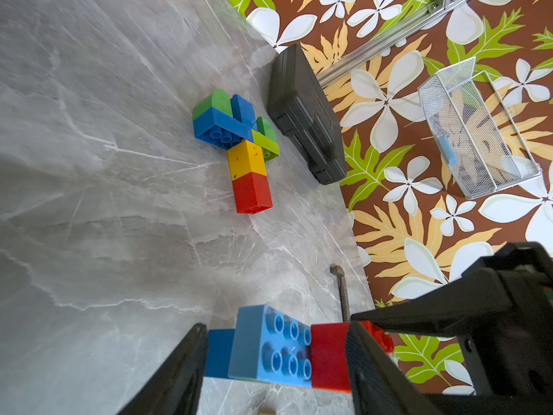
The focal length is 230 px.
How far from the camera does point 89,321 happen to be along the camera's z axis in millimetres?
139

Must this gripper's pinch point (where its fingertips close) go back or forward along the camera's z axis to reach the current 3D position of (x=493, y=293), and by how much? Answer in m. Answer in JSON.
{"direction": "forward", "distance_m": 0.022}

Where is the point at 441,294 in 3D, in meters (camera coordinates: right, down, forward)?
(0.090, 0.044, 0.127)

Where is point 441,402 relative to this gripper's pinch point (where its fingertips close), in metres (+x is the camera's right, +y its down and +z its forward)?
(0.075, 0.033, 0.010)

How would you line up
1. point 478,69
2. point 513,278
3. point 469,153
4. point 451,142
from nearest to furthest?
point 513,278 < point 469,153 < point 451,142 < point 478,69

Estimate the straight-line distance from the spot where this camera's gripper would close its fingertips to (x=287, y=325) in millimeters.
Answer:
35

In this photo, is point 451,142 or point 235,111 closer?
point 235,111

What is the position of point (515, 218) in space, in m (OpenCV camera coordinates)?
(0.556, 0.023, 0.540)

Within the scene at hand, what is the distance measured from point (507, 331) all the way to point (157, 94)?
303mm

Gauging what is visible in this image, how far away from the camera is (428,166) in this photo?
2.062 ft

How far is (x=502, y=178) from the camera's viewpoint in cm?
54.9

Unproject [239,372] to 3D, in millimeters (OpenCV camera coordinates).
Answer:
(-17, 71, 108)

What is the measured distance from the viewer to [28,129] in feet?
0.454

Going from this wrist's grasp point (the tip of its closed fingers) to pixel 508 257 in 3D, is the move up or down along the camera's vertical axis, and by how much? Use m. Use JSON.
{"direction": "up", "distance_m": 0.023}

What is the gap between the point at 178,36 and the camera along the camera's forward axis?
0.896 feet

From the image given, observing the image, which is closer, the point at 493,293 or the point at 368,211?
the point at 493,293

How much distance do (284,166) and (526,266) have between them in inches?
13.03

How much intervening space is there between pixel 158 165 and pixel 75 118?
0.200 feet

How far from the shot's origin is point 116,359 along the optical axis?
14.5 centimetres

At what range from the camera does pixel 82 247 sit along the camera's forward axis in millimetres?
145

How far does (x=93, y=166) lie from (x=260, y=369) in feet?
0.538

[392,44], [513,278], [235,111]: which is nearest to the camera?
[513,278]

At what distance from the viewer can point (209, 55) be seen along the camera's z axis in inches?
12.44

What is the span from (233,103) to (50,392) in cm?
27.6

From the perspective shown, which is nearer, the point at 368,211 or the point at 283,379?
the point at 283,379

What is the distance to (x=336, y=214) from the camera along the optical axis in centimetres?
59.7

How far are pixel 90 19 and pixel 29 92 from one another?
0.090 m
